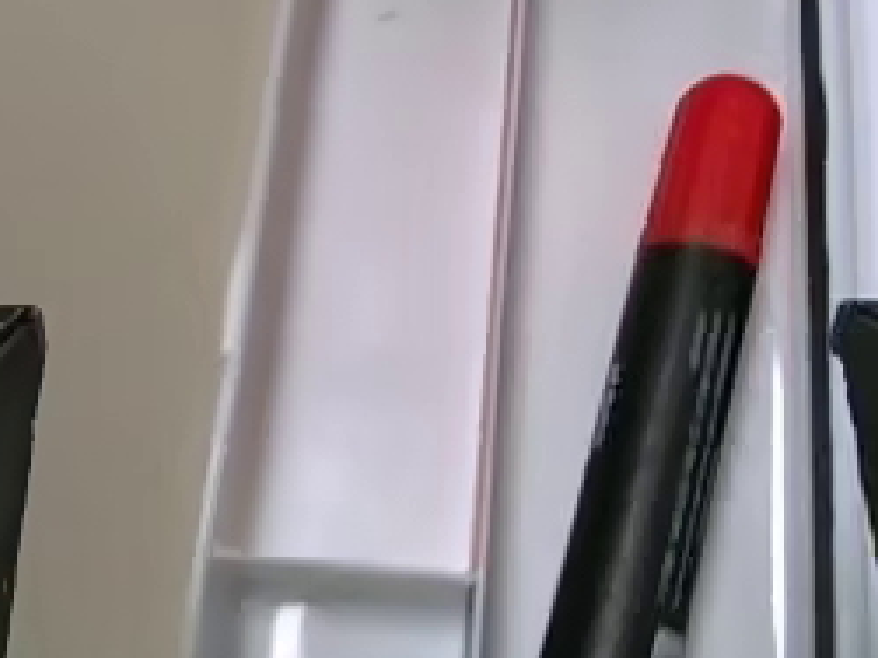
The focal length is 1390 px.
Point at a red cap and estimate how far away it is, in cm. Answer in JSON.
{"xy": [715, 180], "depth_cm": 20.1}
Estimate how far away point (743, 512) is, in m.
0.19
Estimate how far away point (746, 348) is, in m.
0.20
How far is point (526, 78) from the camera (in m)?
0.22
